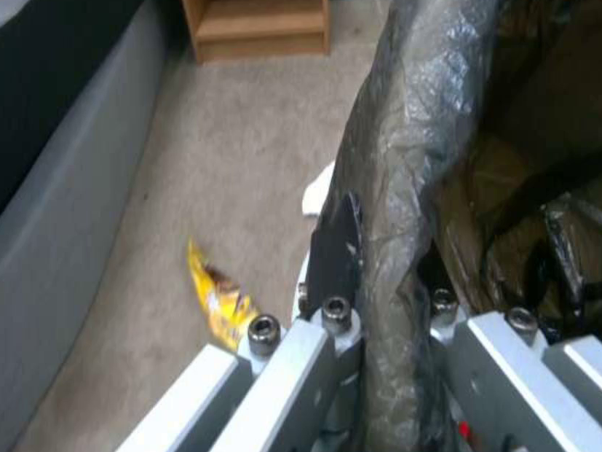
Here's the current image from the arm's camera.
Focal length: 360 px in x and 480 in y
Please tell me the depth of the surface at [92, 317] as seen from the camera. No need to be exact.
24 inches
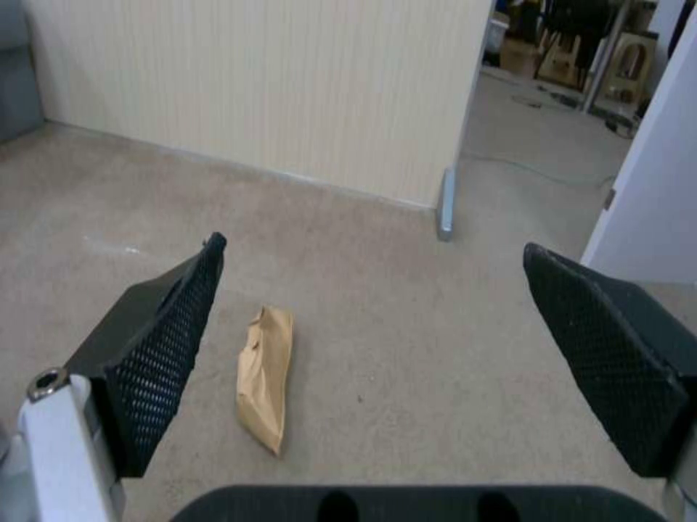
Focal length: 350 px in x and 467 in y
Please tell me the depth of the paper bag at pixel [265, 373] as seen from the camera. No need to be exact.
21 inches
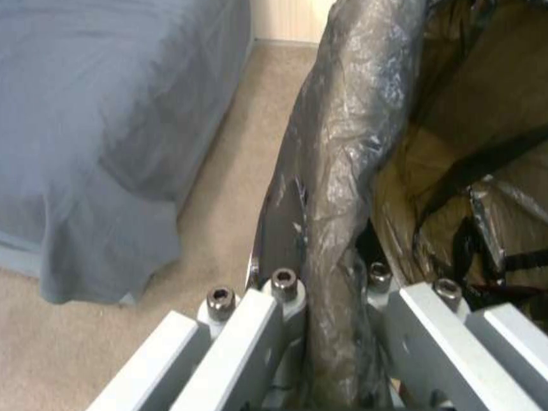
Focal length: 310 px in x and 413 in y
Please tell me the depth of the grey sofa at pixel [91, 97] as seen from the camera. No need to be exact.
16 inches
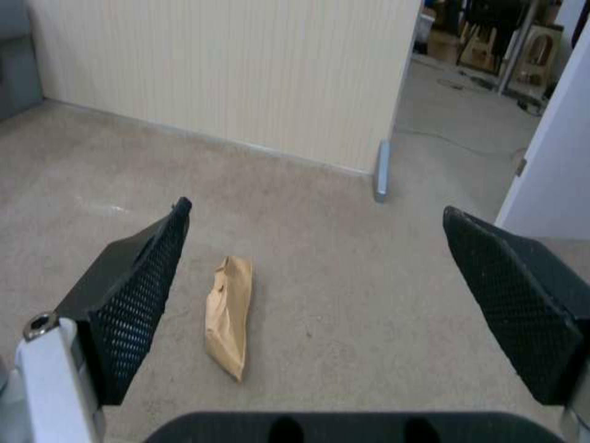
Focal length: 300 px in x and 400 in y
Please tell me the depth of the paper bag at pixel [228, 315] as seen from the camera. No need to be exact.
21 inches
